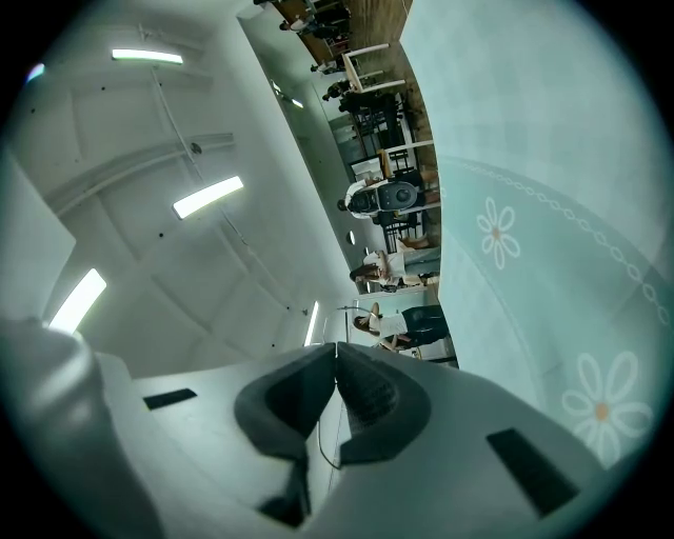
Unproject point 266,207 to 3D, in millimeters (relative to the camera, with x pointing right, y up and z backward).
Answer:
(-1592, 1372, -3414)

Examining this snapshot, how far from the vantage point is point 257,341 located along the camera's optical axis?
289.6 centimetres

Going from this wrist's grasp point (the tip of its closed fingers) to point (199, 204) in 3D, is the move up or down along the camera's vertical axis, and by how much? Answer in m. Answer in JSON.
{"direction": "up", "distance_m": 0.760}

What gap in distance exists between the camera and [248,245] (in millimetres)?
2210

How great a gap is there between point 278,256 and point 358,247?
333.9cm

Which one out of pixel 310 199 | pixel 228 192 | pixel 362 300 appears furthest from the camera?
pixel 362 300

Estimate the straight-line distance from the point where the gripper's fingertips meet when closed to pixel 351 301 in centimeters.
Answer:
502.5

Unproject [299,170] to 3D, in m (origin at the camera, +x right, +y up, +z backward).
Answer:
(-0.718, 1.944, -2.869)

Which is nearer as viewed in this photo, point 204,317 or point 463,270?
point 463,270

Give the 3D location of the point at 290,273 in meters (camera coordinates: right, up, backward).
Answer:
(-1.221, -0.172, -4.191)

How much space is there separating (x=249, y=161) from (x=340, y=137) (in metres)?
4.12

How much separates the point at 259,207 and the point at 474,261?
3918mm

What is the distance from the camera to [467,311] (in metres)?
0.46

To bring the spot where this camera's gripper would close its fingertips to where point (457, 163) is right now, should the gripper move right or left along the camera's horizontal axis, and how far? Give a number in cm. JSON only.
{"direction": "right", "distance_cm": 34.3}

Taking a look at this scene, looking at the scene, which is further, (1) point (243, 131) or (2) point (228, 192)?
(1) point (243, 131)

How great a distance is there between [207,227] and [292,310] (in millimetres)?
2782

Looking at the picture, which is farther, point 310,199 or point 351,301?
point 351,301

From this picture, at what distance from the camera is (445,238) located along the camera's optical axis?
22.62 inches

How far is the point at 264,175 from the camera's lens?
294.4cm

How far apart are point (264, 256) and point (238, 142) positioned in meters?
2.55

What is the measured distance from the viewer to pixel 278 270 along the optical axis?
3.81 m

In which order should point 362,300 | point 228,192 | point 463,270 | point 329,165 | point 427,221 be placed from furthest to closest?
point 329,165, point 362,300, point 427,221, point 228,192, point 463,270

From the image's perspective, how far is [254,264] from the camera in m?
3.17

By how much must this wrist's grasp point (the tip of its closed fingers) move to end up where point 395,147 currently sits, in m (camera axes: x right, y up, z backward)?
(0.753, 1.536, -1.537)

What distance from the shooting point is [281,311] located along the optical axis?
3732 mm

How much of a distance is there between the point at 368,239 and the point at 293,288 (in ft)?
11.60

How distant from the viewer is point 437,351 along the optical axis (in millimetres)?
2827
